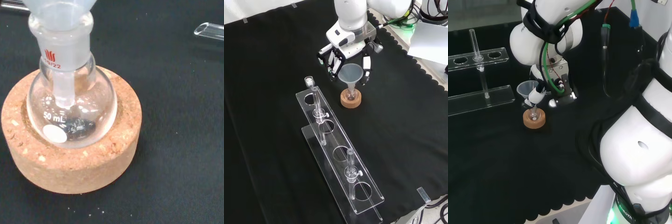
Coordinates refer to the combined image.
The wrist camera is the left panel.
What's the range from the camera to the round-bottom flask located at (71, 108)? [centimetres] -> 17.0 centimetres.
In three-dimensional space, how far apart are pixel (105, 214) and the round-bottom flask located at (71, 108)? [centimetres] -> 6.2 centimetres.
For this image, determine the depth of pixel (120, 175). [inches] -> 7.8 inches.
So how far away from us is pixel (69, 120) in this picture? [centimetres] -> 17.1 centimetres.
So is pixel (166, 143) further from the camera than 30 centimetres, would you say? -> Nope.
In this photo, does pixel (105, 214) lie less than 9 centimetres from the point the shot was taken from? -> Nope.
